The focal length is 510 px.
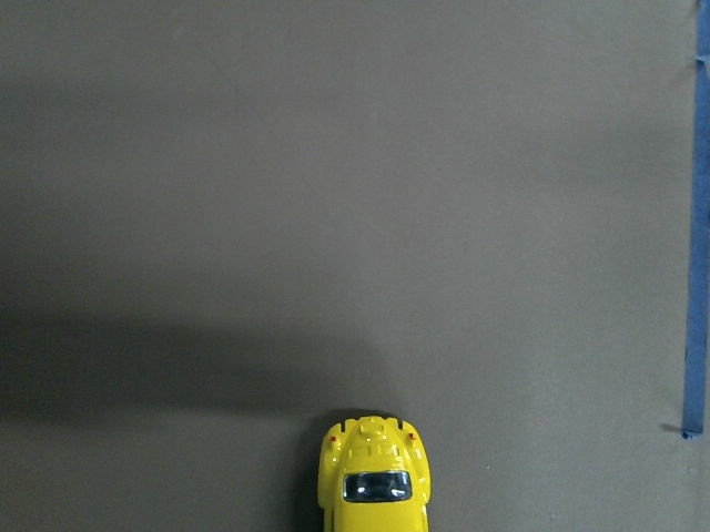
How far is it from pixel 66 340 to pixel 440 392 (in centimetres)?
16.6

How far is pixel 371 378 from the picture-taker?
0.229m

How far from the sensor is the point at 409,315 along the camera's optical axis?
23.1cm

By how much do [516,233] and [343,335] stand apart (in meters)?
0.092

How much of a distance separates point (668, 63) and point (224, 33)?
8.28 inches

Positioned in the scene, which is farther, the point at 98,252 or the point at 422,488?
the point at 98,252

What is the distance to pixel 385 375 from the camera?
0.229 meters

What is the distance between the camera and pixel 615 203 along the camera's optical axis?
24.0cm

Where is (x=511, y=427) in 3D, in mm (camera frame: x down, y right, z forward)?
(74, 70, 231)

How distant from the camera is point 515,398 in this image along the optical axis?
232mm

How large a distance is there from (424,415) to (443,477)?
0.094ft

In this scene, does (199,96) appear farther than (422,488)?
Yes

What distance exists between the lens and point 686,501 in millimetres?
234

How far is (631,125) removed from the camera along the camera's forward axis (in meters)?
0.242

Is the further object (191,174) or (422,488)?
(191,174)

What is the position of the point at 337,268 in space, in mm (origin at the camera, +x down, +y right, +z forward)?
(2, -8, 231)

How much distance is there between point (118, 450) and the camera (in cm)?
22.2

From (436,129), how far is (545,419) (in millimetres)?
142

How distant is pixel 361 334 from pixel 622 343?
0.397ft

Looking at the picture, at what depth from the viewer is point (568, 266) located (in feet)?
0.777

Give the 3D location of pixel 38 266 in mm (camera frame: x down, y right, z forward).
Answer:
(1, -139, 224)
